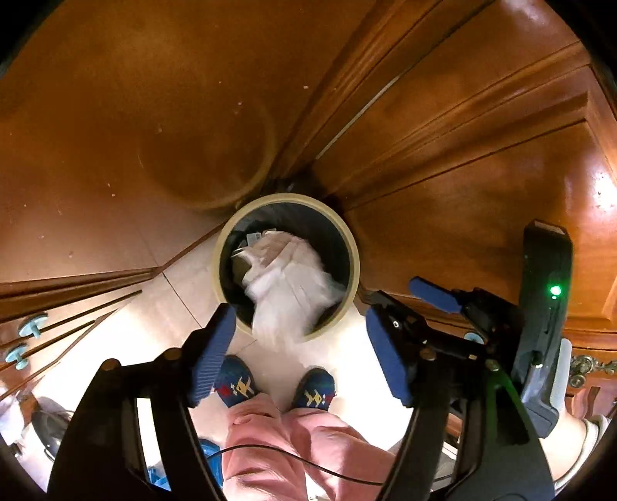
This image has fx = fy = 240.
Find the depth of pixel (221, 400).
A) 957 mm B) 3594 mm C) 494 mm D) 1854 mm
C) 494 mm
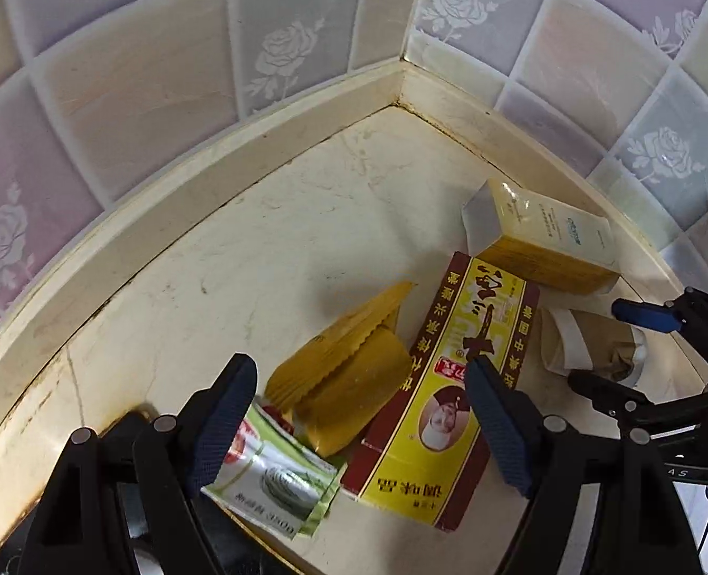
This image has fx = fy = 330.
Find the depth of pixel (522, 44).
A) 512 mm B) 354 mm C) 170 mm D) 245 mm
C) 170 mm
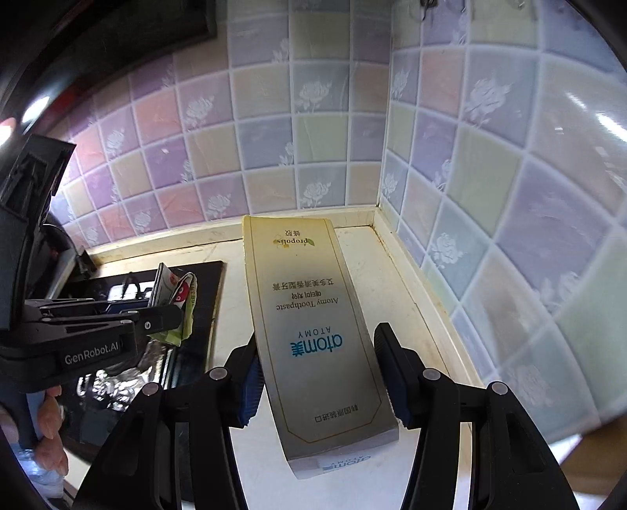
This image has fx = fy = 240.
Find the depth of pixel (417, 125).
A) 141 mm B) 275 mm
B) 275 mm
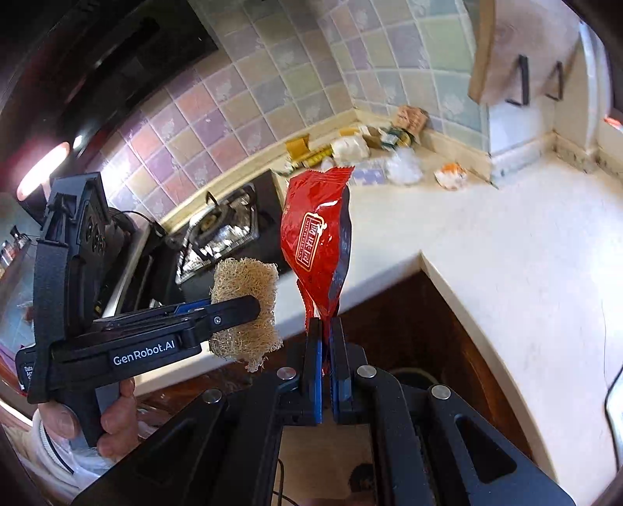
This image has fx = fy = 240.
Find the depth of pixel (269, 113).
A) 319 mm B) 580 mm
B) 580 mm
